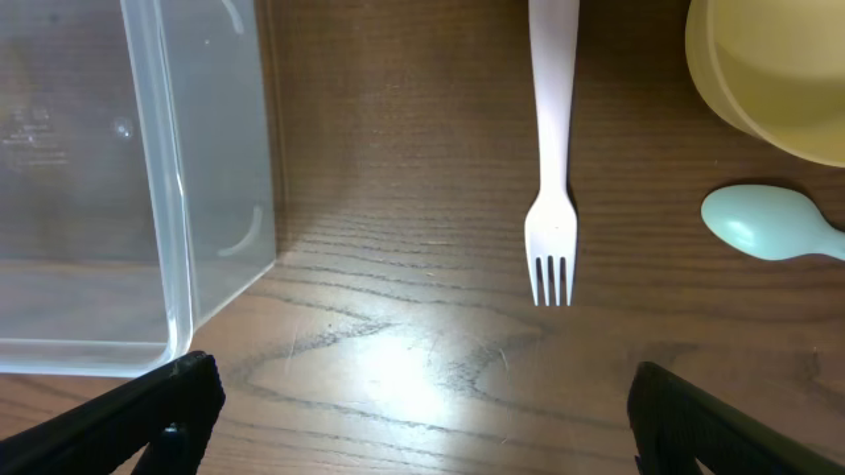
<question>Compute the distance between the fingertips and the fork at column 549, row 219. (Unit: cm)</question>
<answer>Around 14.2 cm to the fork at column 549, row 219.</answer>
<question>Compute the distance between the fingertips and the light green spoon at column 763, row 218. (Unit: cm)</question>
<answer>Around 19.4 cm to the light green spoon at column 763, row 218.</answer>
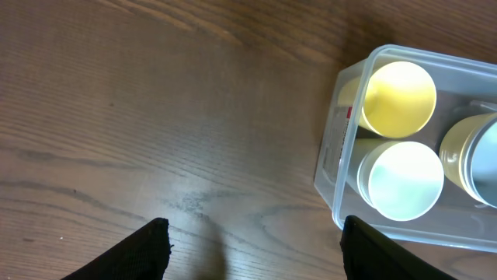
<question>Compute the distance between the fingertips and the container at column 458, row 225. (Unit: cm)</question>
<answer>Around 43.0 cm to the container at column 458, row 225.</answer>
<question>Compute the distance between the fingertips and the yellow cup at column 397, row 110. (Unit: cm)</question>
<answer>Around 26.4 cm to the yellow cup at column 397, row 110.</answer>
